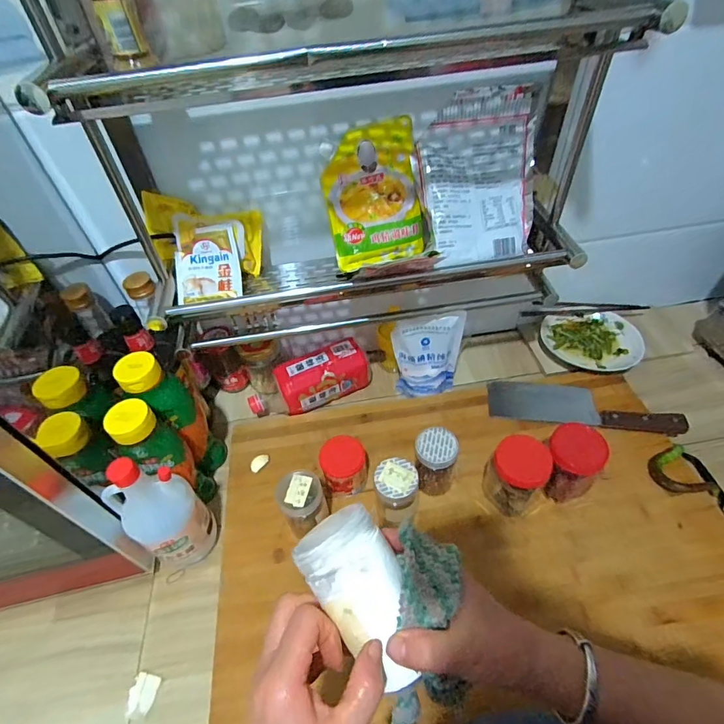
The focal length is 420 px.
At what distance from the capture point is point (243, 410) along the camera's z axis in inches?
31.14

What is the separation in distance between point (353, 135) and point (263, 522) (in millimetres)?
563

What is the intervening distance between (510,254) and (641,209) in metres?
0.964

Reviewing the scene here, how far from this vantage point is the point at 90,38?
0.449 metres

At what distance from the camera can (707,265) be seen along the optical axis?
3.378 feet

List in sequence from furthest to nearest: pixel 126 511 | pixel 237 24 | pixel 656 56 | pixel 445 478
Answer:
pixel 656 56 → pixel 445 478 → pixel 126 511 → pixel 237 24

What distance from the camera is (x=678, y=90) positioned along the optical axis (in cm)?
105.1

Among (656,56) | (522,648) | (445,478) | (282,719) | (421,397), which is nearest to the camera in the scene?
(282,719)

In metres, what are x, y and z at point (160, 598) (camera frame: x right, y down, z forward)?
(-0.282, 0.330, 0.591)

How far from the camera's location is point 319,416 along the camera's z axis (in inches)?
29.31

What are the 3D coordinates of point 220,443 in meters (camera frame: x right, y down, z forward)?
(-0.244, 0.141, 0.731)

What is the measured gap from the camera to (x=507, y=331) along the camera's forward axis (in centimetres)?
88.7

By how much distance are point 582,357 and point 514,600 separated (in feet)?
1.510

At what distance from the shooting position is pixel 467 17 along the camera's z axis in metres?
0.496

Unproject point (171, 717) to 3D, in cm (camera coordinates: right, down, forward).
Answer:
(-23.2, 43.3, 51.7)

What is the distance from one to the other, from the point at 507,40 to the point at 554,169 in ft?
0.761

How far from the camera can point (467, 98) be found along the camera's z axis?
0.558 m

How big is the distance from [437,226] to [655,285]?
35.43 inches

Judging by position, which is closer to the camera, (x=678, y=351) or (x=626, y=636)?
(x=626, y=636)

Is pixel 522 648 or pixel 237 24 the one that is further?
pixel 237 24

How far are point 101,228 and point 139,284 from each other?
94mm

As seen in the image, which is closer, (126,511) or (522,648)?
(522,648)

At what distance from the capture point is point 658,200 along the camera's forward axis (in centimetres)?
121.6
